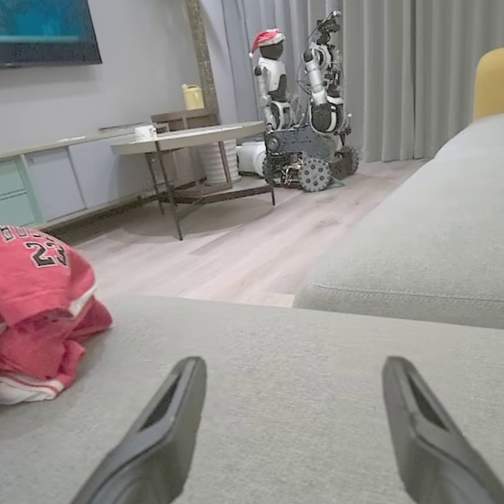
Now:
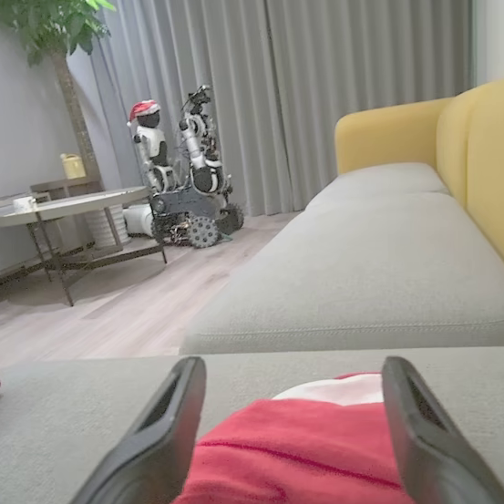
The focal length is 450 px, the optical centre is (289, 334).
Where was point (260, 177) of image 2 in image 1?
[381, 119]
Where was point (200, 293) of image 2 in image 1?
[307, 240]
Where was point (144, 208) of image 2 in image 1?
[258, 145]
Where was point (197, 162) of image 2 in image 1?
[317, 98]
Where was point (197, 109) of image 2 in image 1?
[324, 39]
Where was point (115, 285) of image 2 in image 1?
[223, 223]
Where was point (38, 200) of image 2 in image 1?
[158, 130]
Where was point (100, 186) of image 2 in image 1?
[217, 119]
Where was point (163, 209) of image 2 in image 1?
[277, 147]
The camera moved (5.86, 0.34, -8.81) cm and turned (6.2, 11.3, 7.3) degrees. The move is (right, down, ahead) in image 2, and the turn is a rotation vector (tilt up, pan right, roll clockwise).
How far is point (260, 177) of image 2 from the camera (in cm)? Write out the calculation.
Same point in image 1: (381, 119)
Lens distortion: small
With the camera's turn undone = (381, 119) rotated by (-6.2, -11.3, -7.3) degrees = (266, 175)
Disparity in x = 266 - 260 = 6 px, too small to triangulate
Estimated depth ≈ 377.8 cm
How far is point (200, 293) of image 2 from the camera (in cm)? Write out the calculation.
Same point in image 1: (307, 240)
Lens distortion: small
With the camera's turn undone = (307, 240) rotated by (-6.2, -11.3, -7.3) degrees = (209, 293)
Disparity in x = 209 - 200 = 9 px, too small to triangulate
Estimated depth ≈ 206.0 cm
